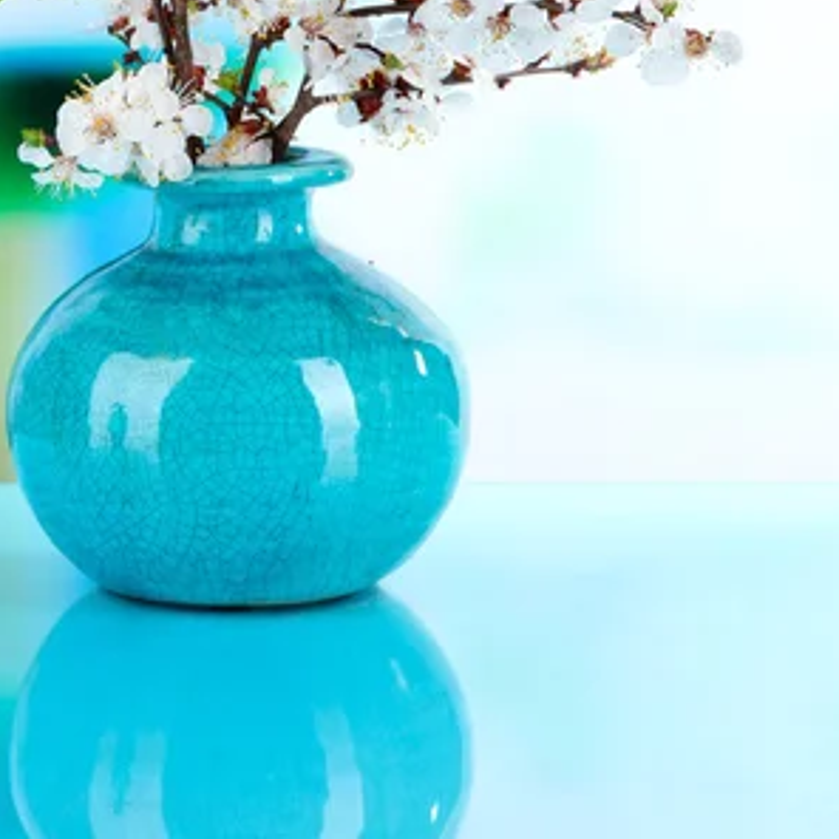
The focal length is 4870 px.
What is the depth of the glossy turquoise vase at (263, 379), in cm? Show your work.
Opposite edges: (7, 390), (467, 390)
Real size: about 11.7 cm
Apparent size = 467 - 7 = 460 px
Depth = focal length * real size / apparent size = 4870 * 11.7 / 460 = 123.9 cm
